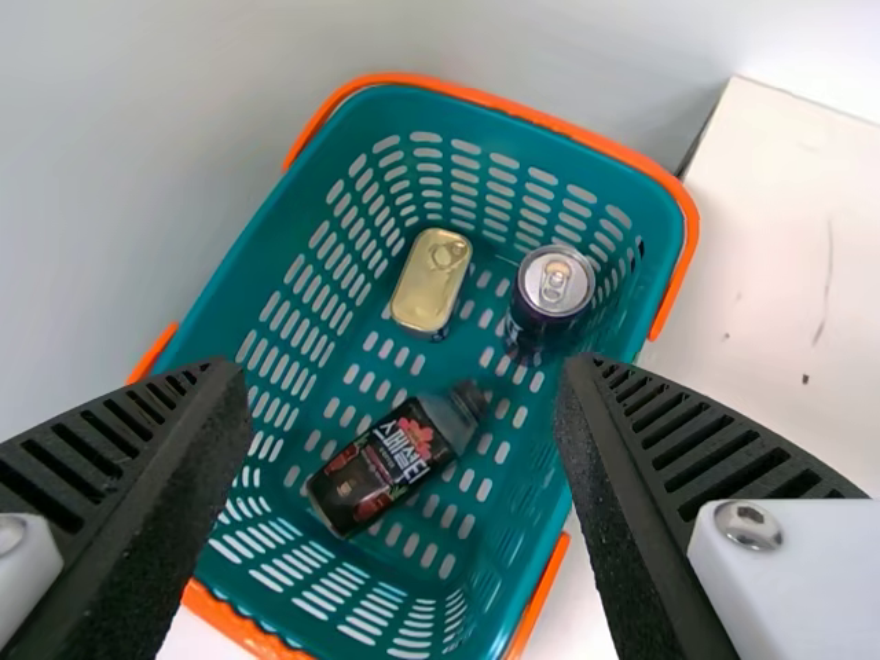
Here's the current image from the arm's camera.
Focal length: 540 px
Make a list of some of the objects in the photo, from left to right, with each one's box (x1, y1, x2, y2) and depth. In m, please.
1. teal plastic basket: [154, 82, 686, 660], 0.431 m
2. dark plastic bottle: [307, 381, 487, 536], 0.433 m
3. gold sardine tin: [390, 228, 473, 340], 0.494 m
4. soda can: [505, 245, 595, 359], 0.380 m

